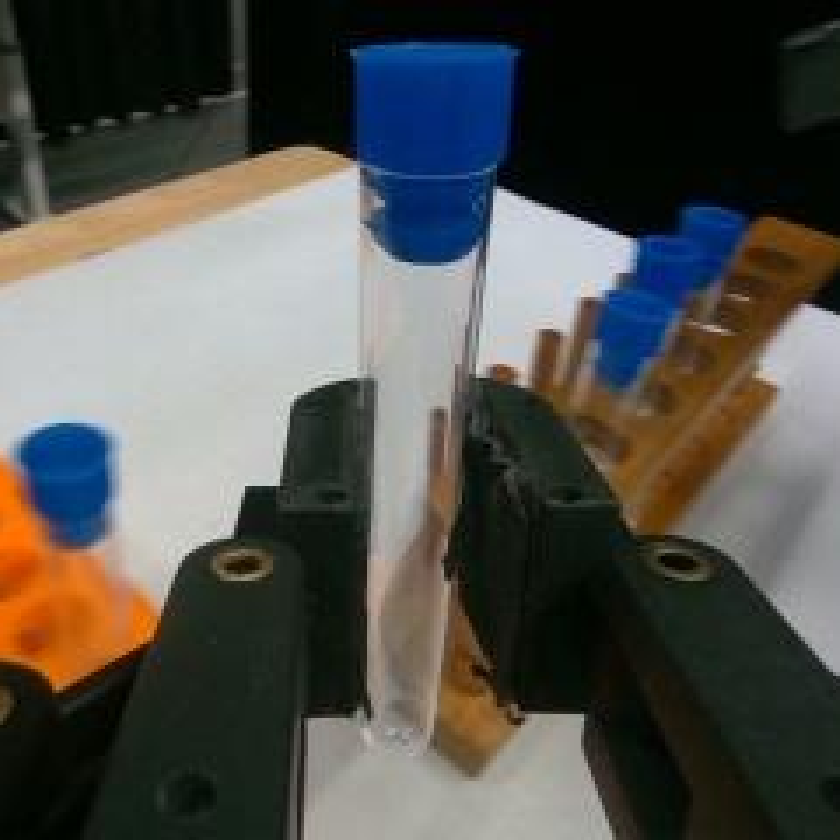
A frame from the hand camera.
(1) Which is closer to the camera if you compare the blue cap at x=68, y=449 and the test tube at x=432, y=89? Use a full sentence.
Solution: Of the test tube at x=432, y=89 and the blue cap at x=68, y=449, the one nearer the lens is the test tube.
(2) How much length does the blue cap at x=68, y=449 have (centimeters)? A rough figure will do. Use a full sentence.
Solution: The longest measurement of the blue cap at x=68, y=449 is around 2cm.
